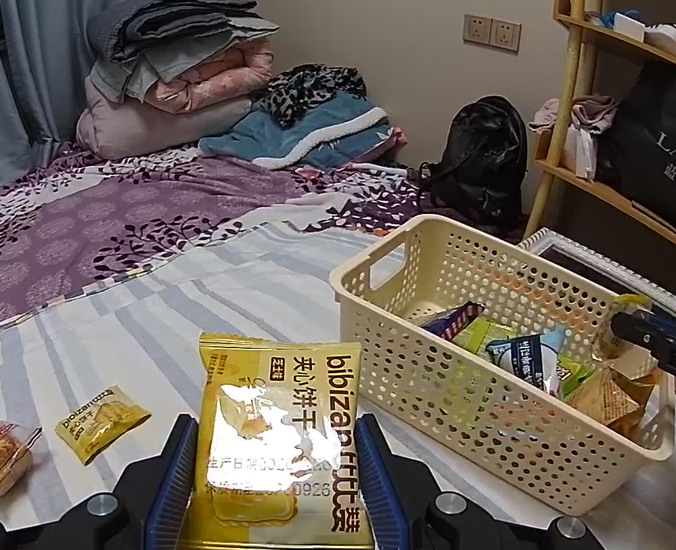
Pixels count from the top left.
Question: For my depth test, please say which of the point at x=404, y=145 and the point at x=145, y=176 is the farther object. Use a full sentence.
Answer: Checking the point at x=404, y=145 against the point at x=145, y=176, the farther from the camera turns out to be the point at x=404, y=145.

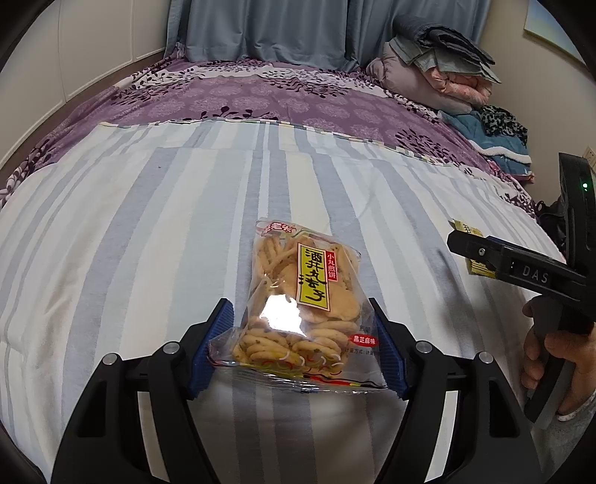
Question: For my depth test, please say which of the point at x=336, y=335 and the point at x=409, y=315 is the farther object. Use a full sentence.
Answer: Checking the point at x=336, y=335 against the point at x=409, y=315, the farther from the camera turns out to be the point at x=409, y=315.

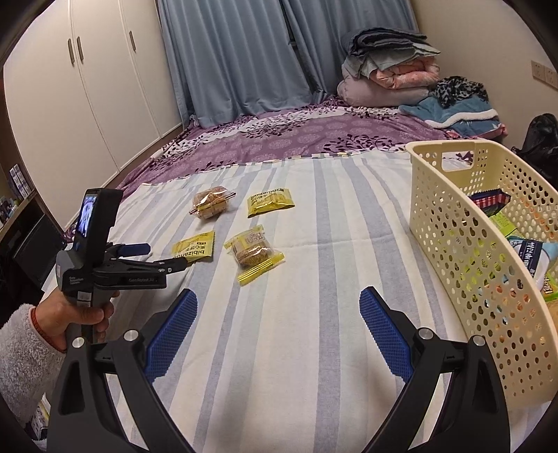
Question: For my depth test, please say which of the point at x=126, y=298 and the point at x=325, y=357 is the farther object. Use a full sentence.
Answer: Checking the point at x=126, y=298 against the point at x=325, y=357, the farther from the camera turns out to be the point at x=126, y=298.

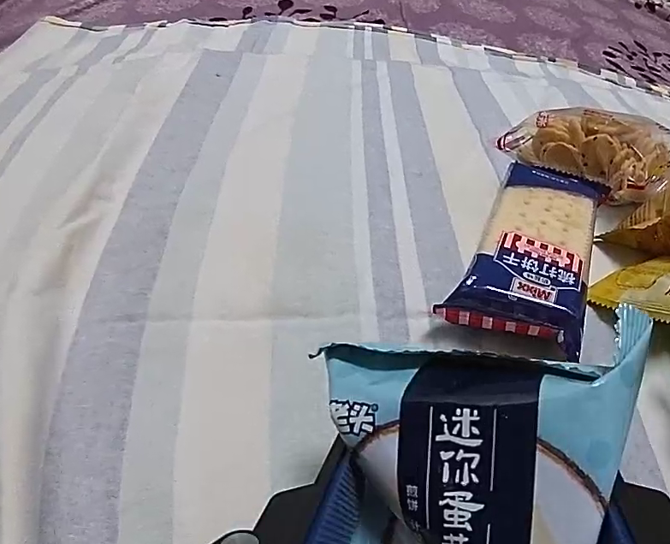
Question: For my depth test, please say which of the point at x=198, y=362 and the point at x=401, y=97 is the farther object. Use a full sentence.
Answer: Checking the point at x=198, y=362 against the point at x=401, y=97, the farther from the camera turns out to be the point at x=401, y=97.

